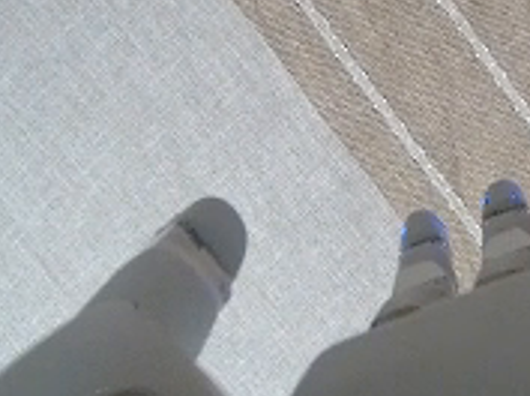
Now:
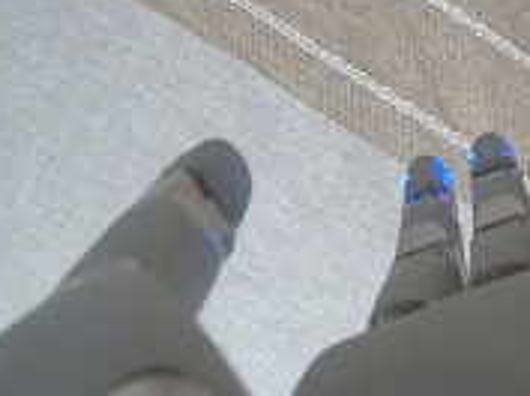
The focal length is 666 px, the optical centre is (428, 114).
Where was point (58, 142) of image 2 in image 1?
[50, 48]
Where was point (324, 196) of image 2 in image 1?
[303, 210]
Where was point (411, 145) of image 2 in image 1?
[410, 195]
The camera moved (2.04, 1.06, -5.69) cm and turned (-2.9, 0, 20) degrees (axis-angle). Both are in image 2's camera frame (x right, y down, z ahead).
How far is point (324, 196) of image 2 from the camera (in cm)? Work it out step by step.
In image 1: (303, 210)
Lens distortion: small, but non-square pixels can throw off triangulation
Depth by eye ≈ 73.2 cm
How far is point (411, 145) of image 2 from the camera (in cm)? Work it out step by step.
In image 1: (410, 195)
Lens distortion: small, but non-square pixels can throw off triangulation
Depth by eye ≈ 72.7 cm
